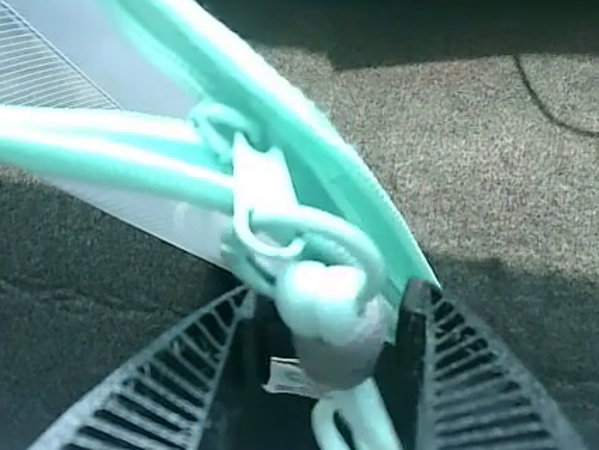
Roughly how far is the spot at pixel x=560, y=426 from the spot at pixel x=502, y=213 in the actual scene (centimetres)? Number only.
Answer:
18.2
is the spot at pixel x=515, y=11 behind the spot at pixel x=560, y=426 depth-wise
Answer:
yes
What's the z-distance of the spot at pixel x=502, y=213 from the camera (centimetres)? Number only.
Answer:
26.7
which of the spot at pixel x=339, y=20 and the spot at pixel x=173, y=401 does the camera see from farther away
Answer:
spot at pixel x=339, y=20
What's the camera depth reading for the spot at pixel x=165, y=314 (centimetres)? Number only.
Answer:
28.8
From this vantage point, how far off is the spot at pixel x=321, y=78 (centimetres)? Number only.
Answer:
31.7
